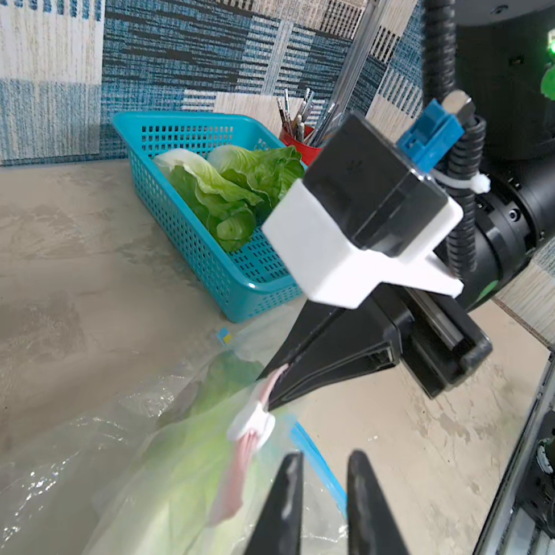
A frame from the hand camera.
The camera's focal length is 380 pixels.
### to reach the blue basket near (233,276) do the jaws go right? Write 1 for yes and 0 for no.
0

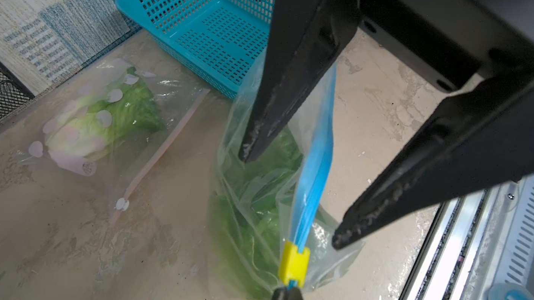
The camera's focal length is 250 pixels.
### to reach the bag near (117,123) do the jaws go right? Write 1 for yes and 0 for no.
0

